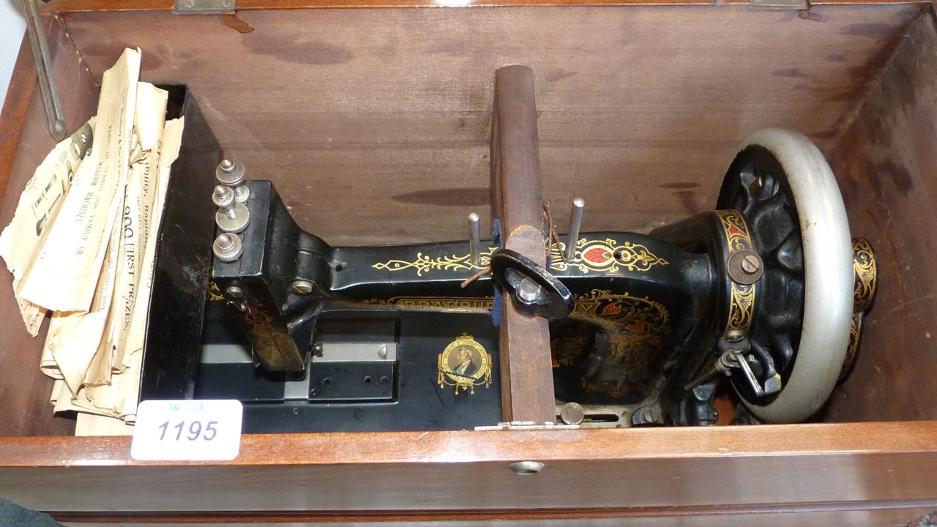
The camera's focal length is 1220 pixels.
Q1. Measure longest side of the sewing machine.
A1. 39.0 centimeters

